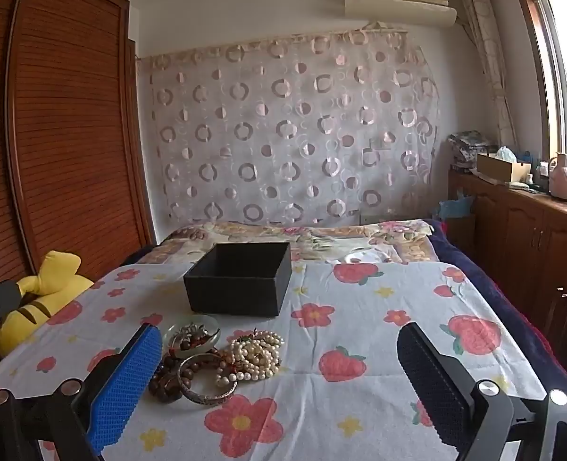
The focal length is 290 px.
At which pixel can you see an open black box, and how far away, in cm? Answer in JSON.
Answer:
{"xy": [240, 279], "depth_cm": 35.4}

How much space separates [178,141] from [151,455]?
2336mm

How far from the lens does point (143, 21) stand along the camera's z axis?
1.88 meters

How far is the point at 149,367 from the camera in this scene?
0.299ft

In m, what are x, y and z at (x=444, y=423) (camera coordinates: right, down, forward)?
(0.047, 0.055, 0.060)

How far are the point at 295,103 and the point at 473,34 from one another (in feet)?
5.17

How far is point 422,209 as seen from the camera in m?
2.12

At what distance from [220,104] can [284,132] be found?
0.55 metres

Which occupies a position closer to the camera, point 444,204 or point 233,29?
point 444,204

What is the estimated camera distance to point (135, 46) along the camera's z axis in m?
1.96

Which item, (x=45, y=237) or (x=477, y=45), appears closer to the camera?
(x=45, y=237)

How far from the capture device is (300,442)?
187mm

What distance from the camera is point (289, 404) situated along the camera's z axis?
0.748 feet

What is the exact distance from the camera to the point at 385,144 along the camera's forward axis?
2.03 metres

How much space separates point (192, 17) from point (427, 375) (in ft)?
8.82

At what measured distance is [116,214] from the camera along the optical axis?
1.21 metres

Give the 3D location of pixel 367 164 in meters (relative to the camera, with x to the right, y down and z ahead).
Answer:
(0.634, -0.501, 2.109)

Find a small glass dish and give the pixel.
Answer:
[193, 334]

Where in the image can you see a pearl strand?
(256, 355)

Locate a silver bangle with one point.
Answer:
(208,383)

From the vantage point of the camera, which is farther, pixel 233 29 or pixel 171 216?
pixel 171 216
